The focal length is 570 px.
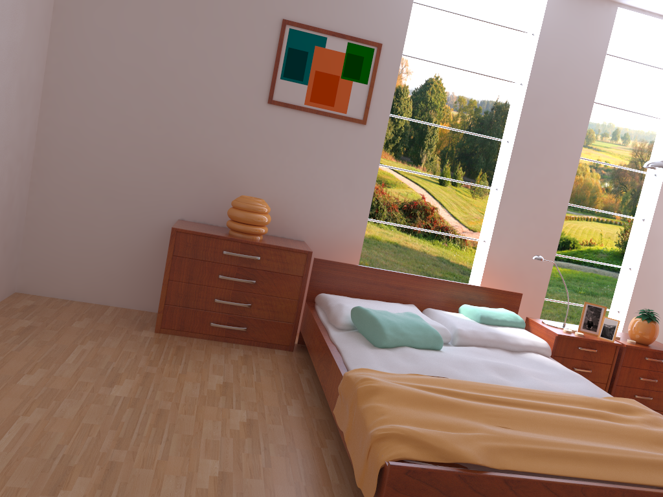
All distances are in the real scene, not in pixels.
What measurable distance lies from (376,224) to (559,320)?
221 cm

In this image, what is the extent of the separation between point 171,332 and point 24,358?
0.86m

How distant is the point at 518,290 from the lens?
13.4 feet

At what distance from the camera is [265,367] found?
122 inches

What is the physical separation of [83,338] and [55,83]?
1530mm

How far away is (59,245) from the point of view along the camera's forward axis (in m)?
3.53

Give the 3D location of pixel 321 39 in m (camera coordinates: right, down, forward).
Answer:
(-0.06, -1.30, 3.59)

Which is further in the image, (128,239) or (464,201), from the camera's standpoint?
(464,201)

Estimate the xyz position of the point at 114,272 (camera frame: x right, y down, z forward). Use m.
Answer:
(-1.36, 0.15, 3.61)

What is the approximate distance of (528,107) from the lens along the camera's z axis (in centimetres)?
389

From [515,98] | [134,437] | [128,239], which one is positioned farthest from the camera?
[515,98]

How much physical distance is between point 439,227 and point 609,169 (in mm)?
1822

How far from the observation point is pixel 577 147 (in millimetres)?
3992

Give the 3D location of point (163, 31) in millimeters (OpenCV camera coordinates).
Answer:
(-1004, -1299, 3433)

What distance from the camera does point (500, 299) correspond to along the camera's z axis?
3.80 meters

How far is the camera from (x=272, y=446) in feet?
7.38

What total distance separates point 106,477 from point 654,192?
4050 millimetres

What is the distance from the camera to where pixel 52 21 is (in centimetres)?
332

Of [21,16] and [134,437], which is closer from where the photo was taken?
[134,437]

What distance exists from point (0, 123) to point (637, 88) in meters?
5.66

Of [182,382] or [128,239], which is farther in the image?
[128,239]

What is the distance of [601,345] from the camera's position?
11.4 feet

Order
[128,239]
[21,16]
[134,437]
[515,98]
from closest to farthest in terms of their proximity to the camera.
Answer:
[134,437] < [21,16] < [128,239] < [515,98]
